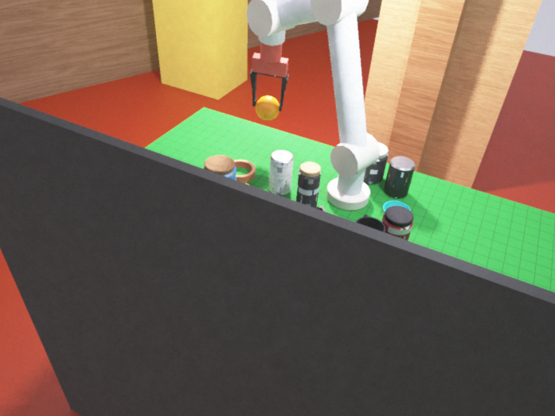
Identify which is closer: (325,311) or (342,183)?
(325,311)

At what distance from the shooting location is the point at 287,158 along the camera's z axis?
52.95 inches

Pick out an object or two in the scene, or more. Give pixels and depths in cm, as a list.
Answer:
- jar (308, 184): 129.1 cm
- can (399, 176): 137.3 cm

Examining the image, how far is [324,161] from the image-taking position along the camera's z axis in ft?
5.13

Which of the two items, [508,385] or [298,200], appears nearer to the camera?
[508,385]

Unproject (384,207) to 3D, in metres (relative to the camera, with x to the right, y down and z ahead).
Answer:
(0.311, -0.002, 1.362)

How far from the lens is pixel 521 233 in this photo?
1.33 meters

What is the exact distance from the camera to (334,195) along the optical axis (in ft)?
4.48

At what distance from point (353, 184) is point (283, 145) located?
1.248ft

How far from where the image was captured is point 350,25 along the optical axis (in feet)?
3.73

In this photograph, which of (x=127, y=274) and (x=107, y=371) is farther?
(x=107, y=371)

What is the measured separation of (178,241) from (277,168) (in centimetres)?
56.8

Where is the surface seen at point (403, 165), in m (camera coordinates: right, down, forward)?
(0.365, -0.123, 1.368)

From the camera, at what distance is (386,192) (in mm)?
1431

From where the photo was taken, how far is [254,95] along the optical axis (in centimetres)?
145.5

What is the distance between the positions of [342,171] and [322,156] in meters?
0.29

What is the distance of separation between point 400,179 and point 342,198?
0.18 meters

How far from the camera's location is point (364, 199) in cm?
136.2
